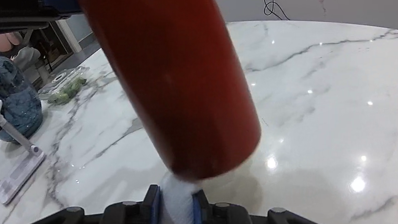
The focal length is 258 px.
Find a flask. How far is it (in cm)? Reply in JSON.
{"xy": [167, 65], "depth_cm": 10.8}
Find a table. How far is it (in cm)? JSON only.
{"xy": [352, 92], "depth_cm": 22.7}
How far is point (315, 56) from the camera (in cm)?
29.6
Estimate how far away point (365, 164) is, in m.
0.169
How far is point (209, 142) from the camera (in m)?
0.129
